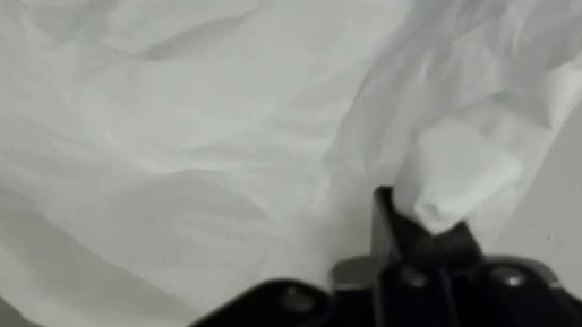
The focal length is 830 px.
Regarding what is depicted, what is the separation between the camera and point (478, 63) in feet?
0.60

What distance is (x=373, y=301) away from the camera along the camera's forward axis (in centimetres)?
13.0

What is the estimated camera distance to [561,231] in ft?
2.51

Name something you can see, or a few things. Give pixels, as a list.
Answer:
- tissue (196, 65)

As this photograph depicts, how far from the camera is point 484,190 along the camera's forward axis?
0.507ft

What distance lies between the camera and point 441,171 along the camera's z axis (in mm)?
158

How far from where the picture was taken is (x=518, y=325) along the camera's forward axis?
115 millimetres

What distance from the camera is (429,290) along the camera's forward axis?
0.12 m

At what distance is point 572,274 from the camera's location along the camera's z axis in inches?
29.17
